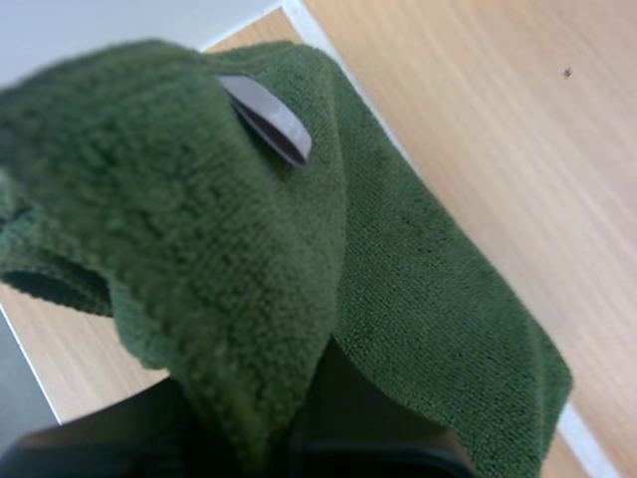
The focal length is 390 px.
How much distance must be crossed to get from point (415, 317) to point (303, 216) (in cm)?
8.6

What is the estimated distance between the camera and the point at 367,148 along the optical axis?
0.190 metres

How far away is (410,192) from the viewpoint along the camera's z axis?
19.0cm

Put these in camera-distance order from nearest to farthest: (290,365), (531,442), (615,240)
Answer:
(290,365), (531,442), (615,240)

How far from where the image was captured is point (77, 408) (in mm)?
204

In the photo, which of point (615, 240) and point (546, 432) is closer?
point (546, 432)

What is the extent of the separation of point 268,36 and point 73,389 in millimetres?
222

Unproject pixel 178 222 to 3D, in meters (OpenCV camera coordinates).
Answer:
(-0.027, -0.003, 0.070)

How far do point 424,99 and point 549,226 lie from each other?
0.097m

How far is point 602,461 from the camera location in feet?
0.638

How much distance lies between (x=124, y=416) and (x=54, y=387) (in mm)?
187

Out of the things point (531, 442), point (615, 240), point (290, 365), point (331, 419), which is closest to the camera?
point (331, 419)

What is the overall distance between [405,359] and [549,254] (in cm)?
10.2

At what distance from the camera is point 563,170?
209mm

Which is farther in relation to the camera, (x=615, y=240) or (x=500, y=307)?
(x=615, y=240)

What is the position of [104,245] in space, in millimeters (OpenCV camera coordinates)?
(-37, 1, 65)

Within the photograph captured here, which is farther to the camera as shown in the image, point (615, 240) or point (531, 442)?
point (615, 240)

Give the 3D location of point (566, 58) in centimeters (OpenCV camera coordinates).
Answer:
(13.6, -10.0, 21.5)

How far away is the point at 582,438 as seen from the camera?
196 mm

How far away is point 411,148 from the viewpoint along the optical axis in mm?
212

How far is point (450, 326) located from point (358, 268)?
1.92 inches

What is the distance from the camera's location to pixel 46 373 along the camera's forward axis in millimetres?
206

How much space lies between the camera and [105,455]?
0.050 metres
